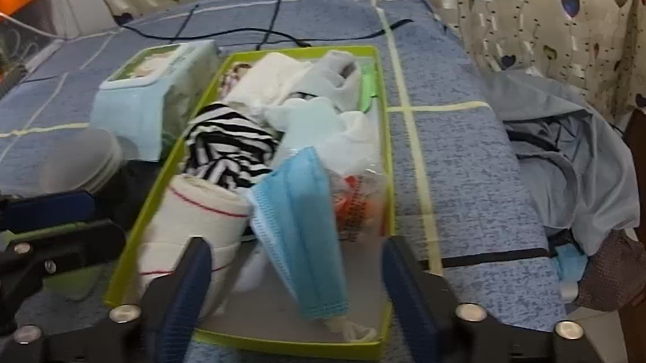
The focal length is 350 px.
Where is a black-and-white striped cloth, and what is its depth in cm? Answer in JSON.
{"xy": [230, 151], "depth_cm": 22.8}
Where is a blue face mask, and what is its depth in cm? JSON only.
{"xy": [294, 226], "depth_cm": 16.9}
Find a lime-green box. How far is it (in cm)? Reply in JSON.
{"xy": [122, 291], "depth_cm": 18.0}
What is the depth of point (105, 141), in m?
0.235
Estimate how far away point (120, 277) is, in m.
0.183
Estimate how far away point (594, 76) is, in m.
0.538
